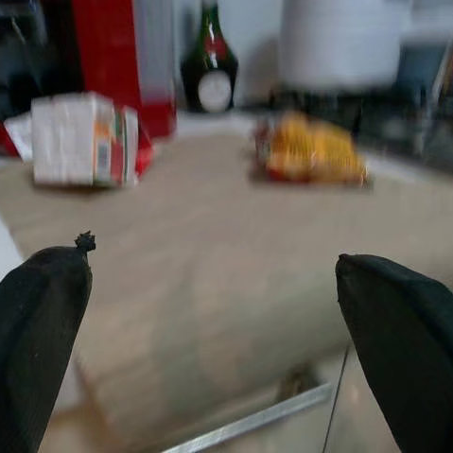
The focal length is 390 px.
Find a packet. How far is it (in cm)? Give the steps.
Position in the image: (312, 151)
Opposite edges: (256, 146), (355, 148)
Size in pixels = sqrt((355 - 256)**2 + (148 - 146)**2) = 99 px
Actual size ~ 8.7 cm
Distance = focal length * actual size / size in pixels = 390 * 8.7 / 99 = 34.3 cm
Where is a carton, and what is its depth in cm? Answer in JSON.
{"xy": [80, 140], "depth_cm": 32.1}
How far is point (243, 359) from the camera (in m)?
0.213
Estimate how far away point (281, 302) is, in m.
0.211
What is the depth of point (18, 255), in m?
0.255
